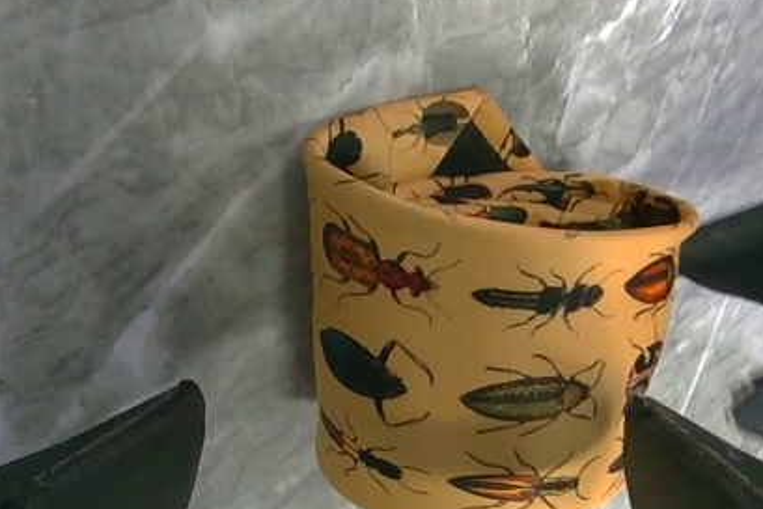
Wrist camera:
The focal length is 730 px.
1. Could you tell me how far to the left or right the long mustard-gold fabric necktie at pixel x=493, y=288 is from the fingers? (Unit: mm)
15 to the right
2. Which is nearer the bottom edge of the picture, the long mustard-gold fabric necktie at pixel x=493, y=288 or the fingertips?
the fingertips
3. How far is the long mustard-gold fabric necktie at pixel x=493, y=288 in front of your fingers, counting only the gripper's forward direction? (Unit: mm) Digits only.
7
